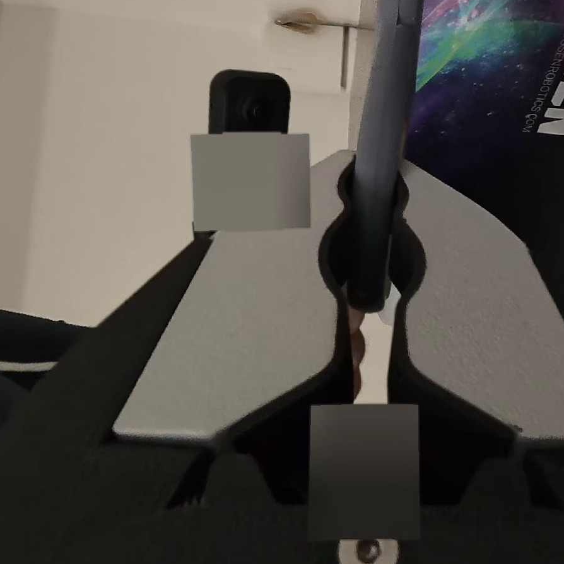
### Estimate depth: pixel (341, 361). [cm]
7.7

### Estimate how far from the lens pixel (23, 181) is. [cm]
194.9

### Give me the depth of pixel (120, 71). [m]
1.831

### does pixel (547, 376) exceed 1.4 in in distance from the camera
yes

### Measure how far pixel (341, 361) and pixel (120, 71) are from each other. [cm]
199.4

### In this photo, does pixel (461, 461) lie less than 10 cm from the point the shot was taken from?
yes

